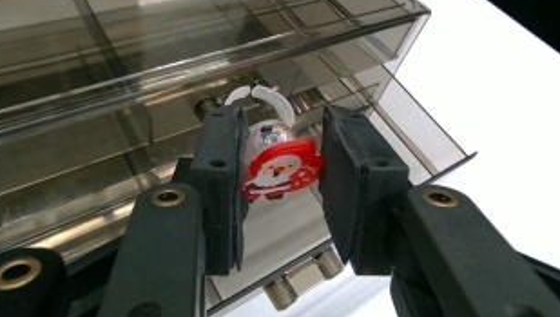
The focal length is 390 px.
### Okay, the spot at (366,312) versus the spot at (385,265): which one's closer to the camera?
spot at (385,265)

### Locate a santa ornament and estimate the distance from the camera (centimetres). It may not be in the frame, in which case answer "skip".
(276,163), 9.8 centimetres

### Guess how far the spot at (323,162) is from the lens. Report lengths in centimetres. Leave out the unit.
10.6

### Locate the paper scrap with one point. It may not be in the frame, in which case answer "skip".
skip

